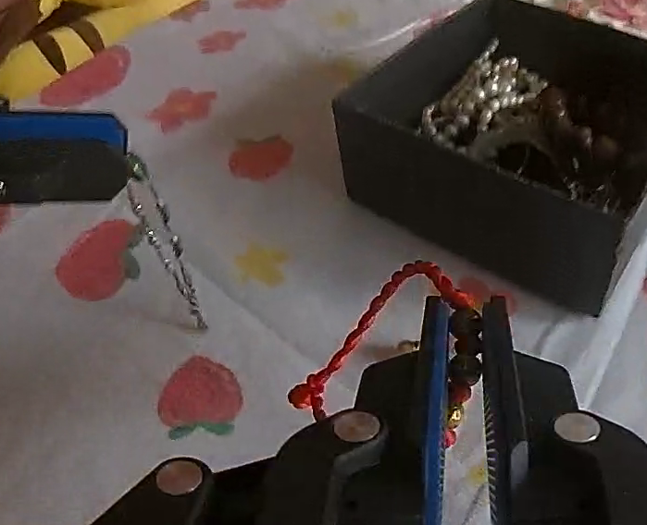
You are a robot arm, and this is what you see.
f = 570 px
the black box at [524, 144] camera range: 23.8 cm
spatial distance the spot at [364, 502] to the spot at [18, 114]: 15.6 cm
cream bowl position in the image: Not in view
